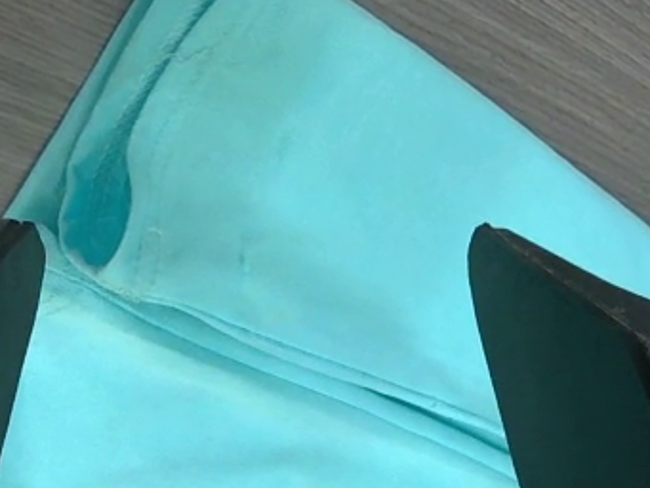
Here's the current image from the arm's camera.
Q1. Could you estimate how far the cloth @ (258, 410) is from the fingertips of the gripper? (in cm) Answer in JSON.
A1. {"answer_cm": 13.5}

